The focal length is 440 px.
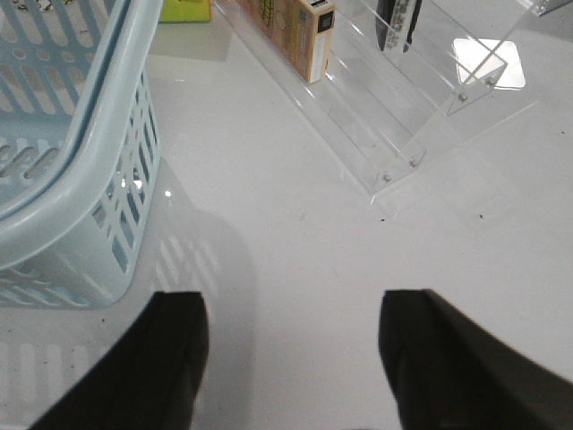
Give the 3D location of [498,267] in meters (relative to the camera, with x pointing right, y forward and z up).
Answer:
(0.179, 0.370, -0.052)

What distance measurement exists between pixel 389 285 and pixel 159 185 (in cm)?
21.9

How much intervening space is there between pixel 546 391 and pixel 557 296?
0.34 metres

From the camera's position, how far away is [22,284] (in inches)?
10.51

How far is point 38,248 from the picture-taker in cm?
18.4

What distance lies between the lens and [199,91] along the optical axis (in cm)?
45.7

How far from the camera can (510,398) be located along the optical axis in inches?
2.82

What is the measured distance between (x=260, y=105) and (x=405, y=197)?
171 mm

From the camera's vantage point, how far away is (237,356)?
329 millimetres

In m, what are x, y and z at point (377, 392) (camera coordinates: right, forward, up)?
(0.068, 0.320, -0.136)

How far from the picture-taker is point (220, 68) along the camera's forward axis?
47.5cm

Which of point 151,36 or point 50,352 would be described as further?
point 50,352

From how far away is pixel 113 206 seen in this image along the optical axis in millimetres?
276

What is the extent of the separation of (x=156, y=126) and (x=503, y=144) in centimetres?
32.9

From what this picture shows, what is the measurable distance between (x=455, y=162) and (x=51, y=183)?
0.35 m

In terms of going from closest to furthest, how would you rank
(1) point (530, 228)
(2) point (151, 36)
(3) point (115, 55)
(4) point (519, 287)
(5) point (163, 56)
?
(3) point (115, 55)
(2) point (151, 36)
(4) point (519, 287)
(1) point (530, 228)
(5) point (163, 56)

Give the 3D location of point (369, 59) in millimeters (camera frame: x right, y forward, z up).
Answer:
(94, 488, 160)

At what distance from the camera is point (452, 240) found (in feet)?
1.25

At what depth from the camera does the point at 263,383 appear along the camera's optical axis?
0.32m

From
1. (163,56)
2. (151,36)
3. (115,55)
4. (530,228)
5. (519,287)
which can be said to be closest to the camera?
(115,55)

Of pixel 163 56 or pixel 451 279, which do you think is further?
pixel 163 56

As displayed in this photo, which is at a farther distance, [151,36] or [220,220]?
[220,220]

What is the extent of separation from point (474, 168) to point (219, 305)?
266 millimetres
